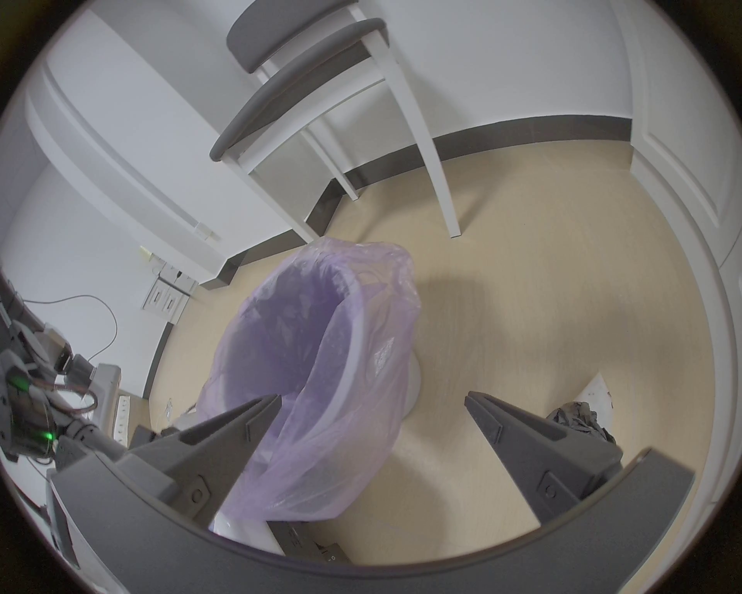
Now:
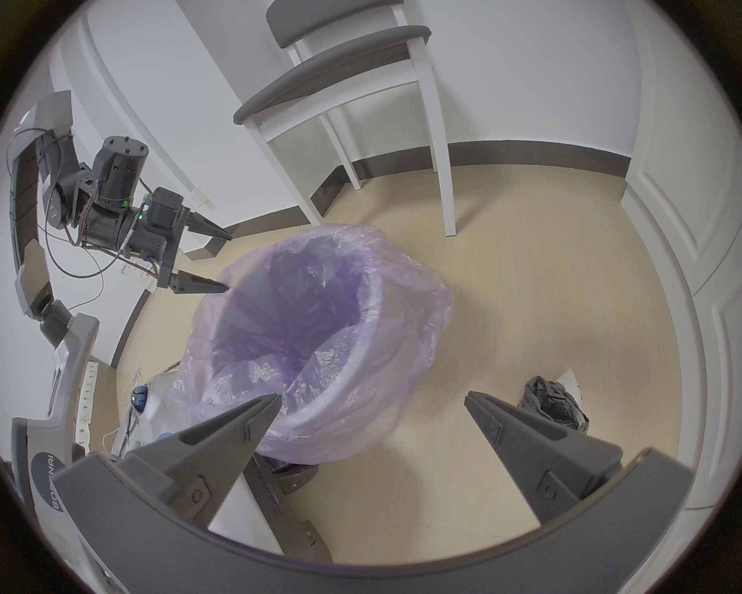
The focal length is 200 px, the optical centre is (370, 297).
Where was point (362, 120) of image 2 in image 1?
[347, 127]
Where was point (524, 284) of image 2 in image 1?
[541, 279]
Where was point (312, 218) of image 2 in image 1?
[308, 239]
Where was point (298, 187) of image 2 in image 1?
[288, 212]
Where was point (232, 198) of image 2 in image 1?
[234, 228]
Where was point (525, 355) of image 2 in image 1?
[549, 360]
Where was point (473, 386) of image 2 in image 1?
hidden
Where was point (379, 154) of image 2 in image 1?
[371, 160]
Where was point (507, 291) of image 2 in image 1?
[524, 290]
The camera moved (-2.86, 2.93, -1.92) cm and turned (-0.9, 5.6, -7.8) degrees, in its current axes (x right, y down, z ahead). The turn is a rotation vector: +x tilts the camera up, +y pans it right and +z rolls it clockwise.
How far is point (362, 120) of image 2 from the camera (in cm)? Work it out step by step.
Match in image 1: (347, 127)
Lens distortion: too large to triangulate
Depth by eye ≈ 58.9 cm
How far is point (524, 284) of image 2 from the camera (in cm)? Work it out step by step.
Match in image 1: (541, 279)
Lens distortion: too large to triangulate
Depth by eye ≈ 34.4 cm
